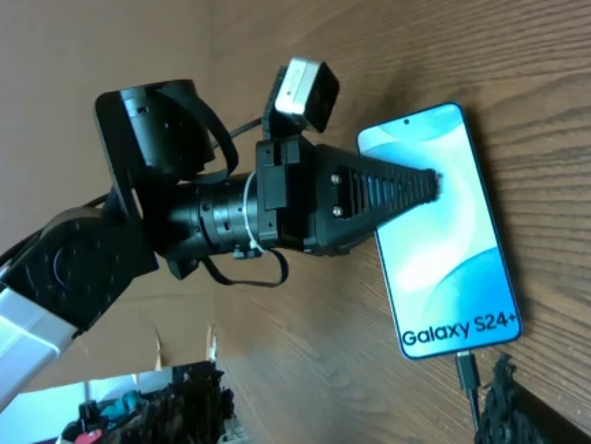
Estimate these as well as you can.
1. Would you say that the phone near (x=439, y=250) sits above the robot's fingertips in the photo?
yes
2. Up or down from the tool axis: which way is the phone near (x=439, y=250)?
down
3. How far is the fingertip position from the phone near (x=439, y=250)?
~19.7 cm
